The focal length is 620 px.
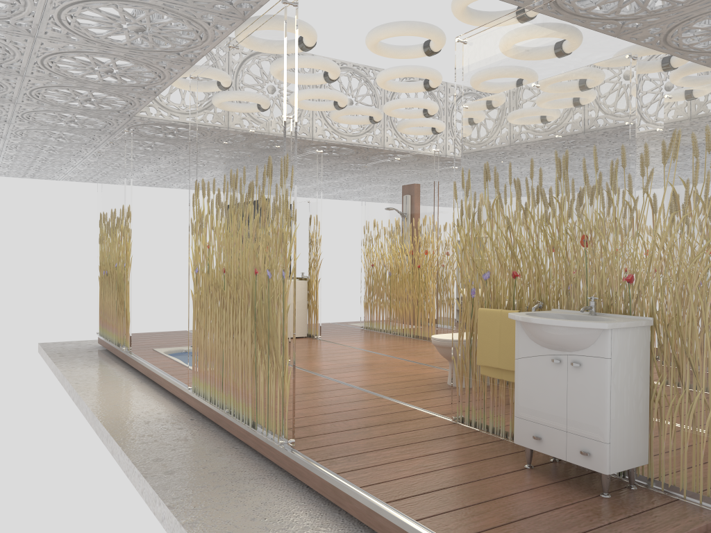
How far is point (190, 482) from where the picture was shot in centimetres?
347

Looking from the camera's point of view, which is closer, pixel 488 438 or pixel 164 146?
pixel 488 438

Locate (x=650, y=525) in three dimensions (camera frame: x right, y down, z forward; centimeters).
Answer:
(123, 108, 257)

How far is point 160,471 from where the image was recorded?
3.65 meters

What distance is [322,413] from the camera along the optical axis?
4382 mm

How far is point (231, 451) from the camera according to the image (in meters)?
4.04

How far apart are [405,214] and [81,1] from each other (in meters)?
5.46

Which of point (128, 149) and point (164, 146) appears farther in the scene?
point (164, 146)

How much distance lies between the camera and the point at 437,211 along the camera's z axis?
27.3 feet

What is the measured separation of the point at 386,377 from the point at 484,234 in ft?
7.55

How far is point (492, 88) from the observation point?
386 centimetres

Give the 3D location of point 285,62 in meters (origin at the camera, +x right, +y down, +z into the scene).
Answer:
(-0.40, -1.17, 3.54)

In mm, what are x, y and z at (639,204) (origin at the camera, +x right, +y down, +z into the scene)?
(1390, -304, 3011)

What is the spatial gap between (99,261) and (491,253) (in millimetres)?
6433

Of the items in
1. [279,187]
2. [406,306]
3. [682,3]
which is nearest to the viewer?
[682,3]

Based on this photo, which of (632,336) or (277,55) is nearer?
(632,336)

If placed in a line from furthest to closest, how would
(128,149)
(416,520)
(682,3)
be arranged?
1. (128,149)
2. (682,3)
3. (416,520)

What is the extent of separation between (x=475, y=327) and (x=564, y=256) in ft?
2.75

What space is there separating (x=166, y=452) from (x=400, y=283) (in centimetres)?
532

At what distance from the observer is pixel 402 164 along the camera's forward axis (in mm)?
8869

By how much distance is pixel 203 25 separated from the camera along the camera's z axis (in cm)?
447

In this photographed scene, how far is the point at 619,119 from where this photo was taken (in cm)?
311

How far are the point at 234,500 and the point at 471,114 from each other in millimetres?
2739
